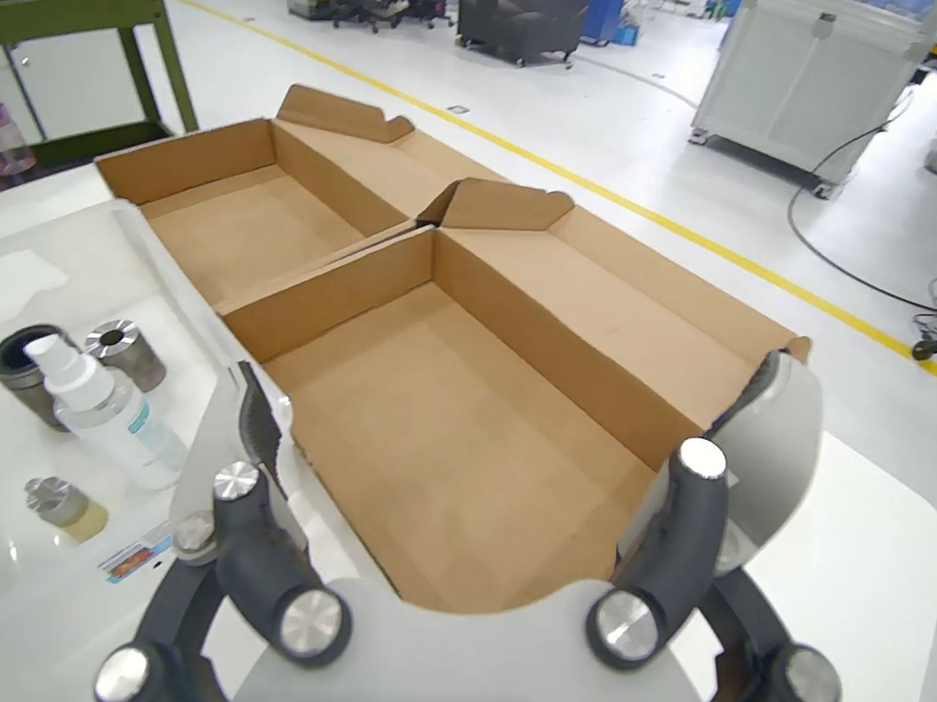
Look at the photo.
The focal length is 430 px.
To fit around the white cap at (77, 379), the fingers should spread 2.7 centimeters.
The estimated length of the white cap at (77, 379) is 4.5 centimeters.
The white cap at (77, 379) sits 21.9 centimeters from the camera.
